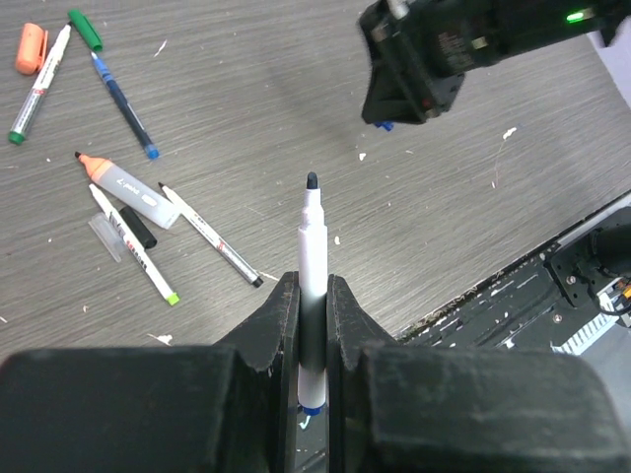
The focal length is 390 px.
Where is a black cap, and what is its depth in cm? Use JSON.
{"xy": [138, 226], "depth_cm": 34.0}
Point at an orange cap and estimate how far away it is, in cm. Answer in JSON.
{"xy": [30, 47], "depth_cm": 33.5}
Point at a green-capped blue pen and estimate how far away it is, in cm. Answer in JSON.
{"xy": [115, 90], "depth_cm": 36.2}
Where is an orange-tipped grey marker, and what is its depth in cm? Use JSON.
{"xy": [134, 185], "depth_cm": 34.0}
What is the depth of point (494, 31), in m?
0.25
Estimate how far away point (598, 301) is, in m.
0.50
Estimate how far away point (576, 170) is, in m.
0.55
